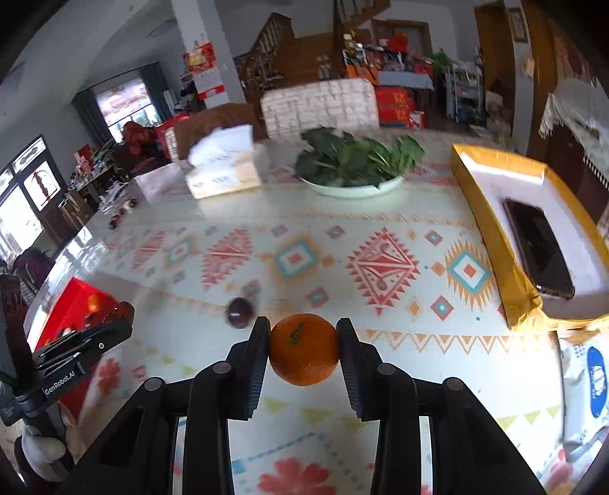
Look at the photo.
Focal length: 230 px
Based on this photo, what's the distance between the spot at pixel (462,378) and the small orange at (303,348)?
My estimate is 13.4 cm.
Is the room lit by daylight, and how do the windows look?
Yes, daylight comes in from the left, and the windows look very bright and washed out.
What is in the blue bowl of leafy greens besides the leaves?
The bowl is white, not blue, and only leafy greens are visible in it.
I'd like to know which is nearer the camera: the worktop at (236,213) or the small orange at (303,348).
The small orange is nearer the lens.
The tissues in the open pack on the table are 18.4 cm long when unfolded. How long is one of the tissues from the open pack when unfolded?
18.4 cm
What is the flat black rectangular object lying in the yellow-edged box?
A smartphone
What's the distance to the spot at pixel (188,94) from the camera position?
Roughly 206.0 cm from the viewpoint.
